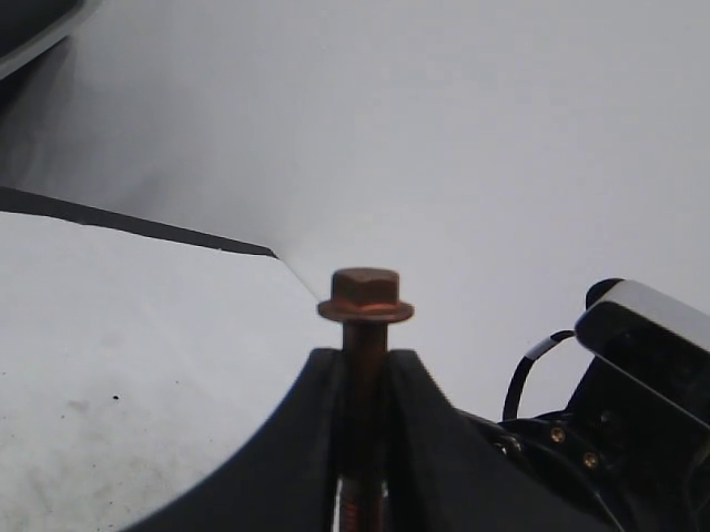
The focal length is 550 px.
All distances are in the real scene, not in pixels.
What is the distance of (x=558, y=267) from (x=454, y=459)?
652mm

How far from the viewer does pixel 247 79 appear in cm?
101.0

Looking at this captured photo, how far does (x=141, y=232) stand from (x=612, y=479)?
23.61 inches

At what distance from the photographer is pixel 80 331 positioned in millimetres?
441

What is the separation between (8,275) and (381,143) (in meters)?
0.547

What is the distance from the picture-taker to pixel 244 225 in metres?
0.987

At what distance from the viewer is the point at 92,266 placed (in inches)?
20.79

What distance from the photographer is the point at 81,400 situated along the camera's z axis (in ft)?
1.257

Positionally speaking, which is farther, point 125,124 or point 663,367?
point 125,124

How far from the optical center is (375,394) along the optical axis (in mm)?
110

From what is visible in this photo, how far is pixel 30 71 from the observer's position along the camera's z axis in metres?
1.323

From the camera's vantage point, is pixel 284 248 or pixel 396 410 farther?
pixel 284 248

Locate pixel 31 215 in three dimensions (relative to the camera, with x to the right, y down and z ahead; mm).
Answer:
(-312, -26, 533)

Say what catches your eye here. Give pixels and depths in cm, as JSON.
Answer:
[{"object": "bolt", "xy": [365, 303], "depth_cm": 10.9}]

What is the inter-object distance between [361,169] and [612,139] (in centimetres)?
36.5

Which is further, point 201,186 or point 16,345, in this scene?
point 201,186

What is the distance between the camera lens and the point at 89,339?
44.0 cm

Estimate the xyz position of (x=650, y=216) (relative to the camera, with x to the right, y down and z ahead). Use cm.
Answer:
(33.6, -2.9, 62.9)
